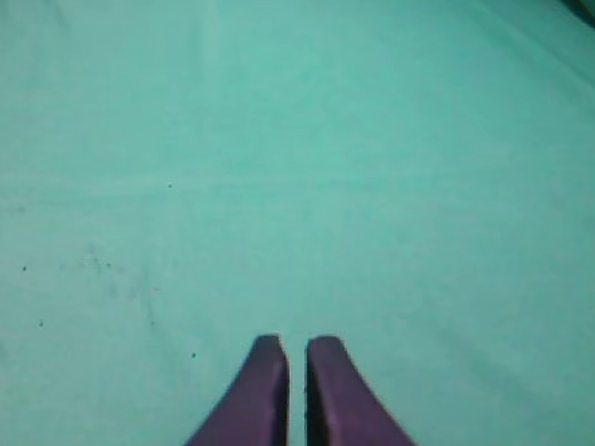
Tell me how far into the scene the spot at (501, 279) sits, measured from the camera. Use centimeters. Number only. 32.7
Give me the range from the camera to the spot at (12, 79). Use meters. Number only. 0.517
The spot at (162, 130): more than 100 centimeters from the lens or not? no
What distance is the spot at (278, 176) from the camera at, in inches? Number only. 15.8
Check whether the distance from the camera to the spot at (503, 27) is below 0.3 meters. no
